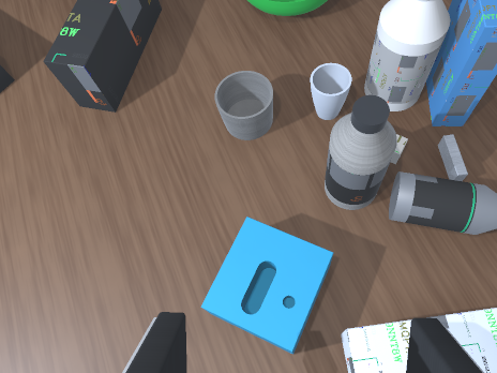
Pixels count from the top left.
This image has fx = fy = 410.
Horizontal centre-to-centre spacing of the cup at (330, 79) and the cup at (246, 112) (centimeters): 10.0
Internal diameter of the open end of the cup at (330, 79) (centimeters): 4.1
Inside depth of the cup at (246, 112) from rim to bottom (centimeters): 4.6
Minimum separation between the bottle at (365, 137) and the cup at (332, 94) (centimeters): 5.3
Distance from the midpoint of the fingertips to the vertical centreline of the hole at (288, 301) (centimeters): 5.4
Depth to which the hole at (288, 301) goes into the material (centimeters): 1.3
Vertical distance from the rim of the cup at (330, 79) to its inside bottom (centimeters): 5.4
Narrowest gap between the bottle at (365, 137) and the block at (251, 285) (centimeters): 6.7
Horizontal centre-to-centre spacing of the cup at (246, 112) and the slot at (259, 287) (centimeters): 22.3
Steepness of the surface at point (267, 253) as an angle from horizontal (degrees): 0
